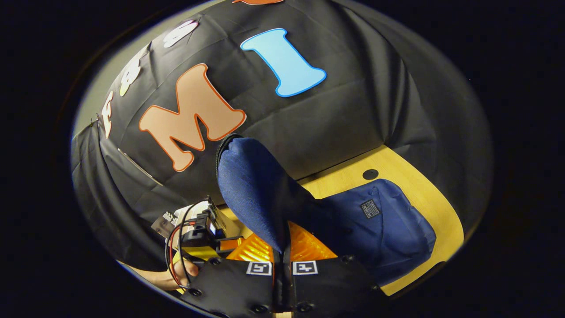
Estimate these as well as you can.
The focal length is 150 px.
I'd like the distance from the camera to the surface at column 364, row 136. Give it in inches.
~16.8 inches

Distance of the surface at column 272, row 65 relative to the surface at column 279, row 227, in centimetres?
~43.3 centimetres

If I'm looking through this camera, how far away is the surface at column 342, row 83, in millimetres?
~333 millimetres

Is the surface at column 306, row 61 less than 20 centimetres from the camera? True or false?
False

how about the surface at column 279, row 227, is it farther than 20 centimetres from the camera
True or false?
False

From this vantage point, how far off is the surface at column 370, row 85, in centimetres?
~33.3 centimetres

